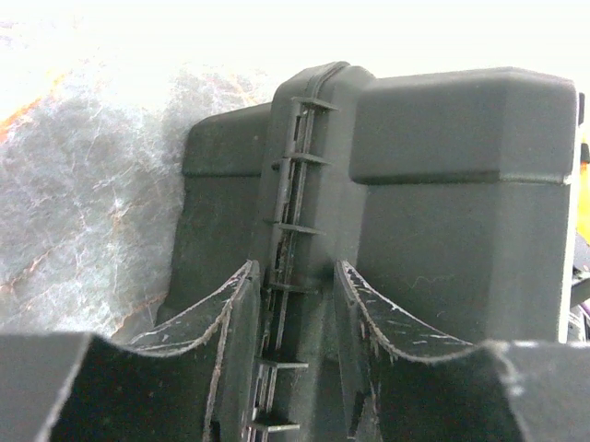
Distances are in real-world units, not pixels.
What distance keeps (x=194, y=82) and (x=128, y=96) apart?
0.169 feet

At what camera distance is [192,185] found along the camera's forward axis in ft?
0.745

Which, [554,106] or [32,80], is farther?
[32,80]

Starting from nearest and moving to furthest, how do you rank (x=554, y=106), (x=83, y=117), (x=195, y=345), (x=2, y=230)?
(x=195, y=345) < (x=554, y=106) < (x=2, y=230) < (x=83, y=117)

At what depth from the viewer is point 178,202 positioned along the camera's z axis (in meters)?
0.237

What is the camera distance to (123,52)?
200 mm

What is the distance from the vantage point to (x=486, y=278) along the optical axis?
0.124 m

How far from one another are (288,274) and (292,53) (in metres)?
0.254

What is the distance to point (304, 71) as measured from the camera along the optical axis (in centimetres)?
16.7

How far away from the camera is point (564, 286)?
125 mm

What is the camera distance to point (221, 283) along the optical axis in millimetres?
189

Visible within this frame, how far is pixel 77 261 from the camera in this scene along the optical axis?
7.36 inches

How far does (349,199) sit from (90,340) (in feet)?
0.398

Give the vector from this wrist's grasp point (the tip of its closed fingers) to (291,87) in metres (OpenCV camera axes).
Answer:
(-0.002, -0.079, 0.011)

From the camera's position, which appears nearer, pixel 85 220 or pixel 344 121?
pixel 344 121

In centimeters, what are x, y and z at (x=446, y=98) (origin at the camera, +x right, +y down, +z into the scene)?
(5.5, -4.6, 13.4)

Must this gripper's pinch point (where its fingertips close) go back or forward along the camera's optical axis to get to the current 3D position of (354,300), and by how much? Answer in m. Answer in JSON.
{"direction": "back", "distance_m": 0.050}

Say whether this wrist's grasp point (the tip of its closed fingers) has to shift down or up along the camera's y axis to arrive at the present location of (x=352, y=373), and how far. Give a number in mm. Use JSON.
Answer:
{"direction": "down", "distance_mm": 20}

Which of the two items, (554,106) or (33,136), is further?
(33,136)

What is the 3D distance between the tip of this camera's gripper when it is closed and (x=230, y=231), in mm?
55

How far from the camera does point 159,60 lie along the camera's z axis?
21.9 centimetres

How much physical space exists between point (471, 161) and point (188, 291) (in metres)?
0.165

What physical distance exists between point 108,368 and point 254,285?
0.091 meters

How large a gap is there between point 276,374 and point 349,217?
0.226 feet

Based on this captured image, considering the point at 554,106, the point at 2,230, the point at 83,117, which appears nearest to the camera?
the point at 554,106

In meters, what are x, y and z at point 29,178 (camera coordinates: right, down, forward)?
(-0.127, -0.021, 0.167)

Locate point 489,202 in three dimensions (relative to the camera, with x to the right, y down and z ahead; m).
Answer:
(0.066, -0.007, 0.126)
